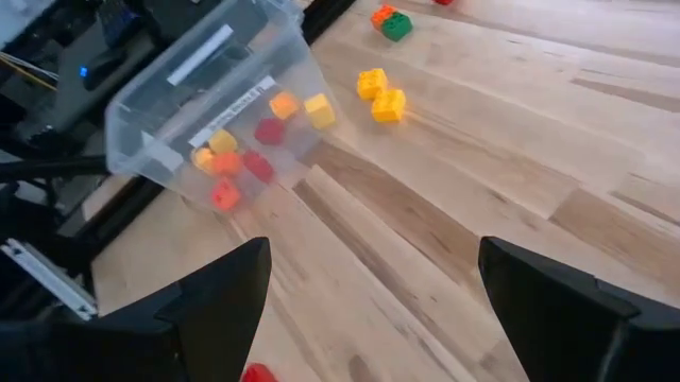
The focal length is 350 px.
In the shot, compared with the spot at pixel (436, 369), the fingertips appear higher.
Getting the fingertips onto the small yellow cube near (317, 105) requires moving 4.6 cm left, 0.6 cm up and 32.7 cm forward.
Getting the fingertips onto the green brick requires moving 6.0 cm right, 10.3 cm up and 43.2 cm forward.
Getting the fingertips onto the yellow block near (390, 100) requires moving 4.1 cm right, 1.3 cm up and 32.2 cm forward.
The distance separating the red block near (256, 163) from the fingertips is 33.9 cm.
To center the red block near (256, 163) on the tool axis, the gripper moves 12.1 cm left and 6.1 cm down.
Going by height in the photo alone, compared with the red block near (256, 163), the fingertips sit lower.
